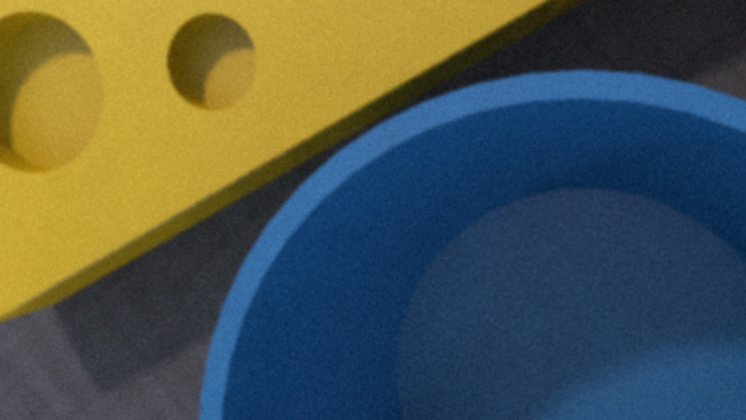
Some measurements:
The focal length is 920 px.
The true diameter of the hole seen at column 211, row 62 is 2 cm.
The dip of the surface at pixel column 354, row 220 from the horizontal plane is 76 degrees.
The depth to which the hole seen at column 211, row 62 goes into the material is 1 cm.
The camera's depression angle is 74 degrees.
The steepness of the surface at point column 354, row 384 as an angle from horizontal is 66 degrees.
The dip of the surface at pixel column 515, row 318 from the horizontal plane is 0 degrees.
